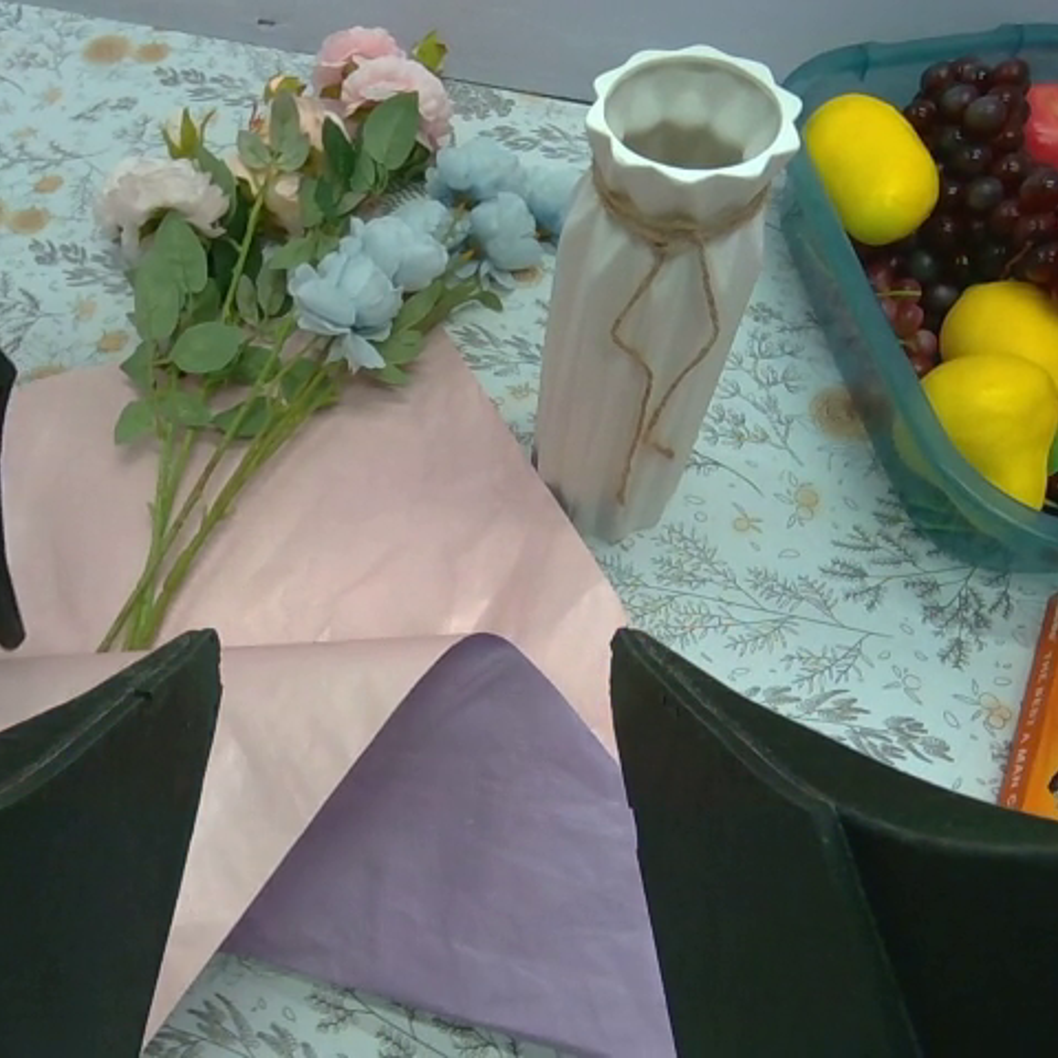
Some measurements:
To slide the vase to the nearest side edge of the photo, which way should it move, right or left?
Right.
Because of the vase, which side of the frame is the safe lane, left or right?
Left.
